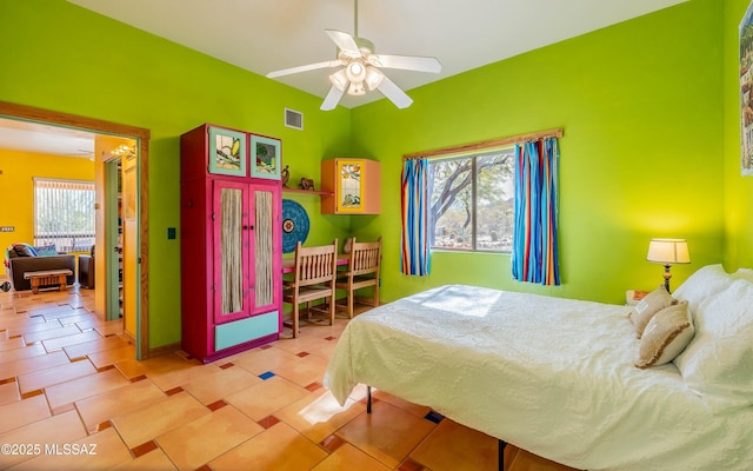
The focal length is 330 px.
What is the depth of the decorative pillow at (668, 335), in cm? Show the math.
Opposite edges: (688, 303), (634, 365)
Real size ~ 34.0 cm
Size in pixels = sqrt((688 - 634)**2 + (365 - 303)**2) = 82 px
Depth = focal length * real size / size in pixels = 330 * 34.0 / 82 = 136.8 cm
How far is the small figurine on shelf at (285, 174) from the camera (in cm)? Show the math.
Opposite edges: (286, 164), (286, 187)
Real size ~ 27.2 cm
Size in pixels = 187 - 164 = 23 px
Depth = focal length * real size / size in pixels = 330 * 27.2 / 23 = 390.3 cm
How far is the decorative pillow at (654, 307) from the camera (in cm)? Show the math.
Opposite edges: (632, 326), (668, 291)
Real size ~ 26.7 cm
Size in pixels = sqrt((668 - 632)**2 + (326 - 291)**2) = 50 px
Depth = focal length * real size / size in pixels = 330 * 26.7 / 50 = 176.2 cm
